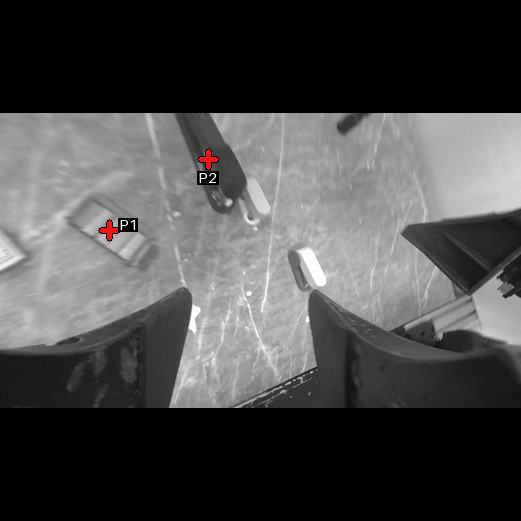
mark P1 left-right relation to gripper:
Left
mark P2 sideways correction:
Left by 0.060m
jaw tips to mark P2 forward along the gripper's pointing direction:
0.225m
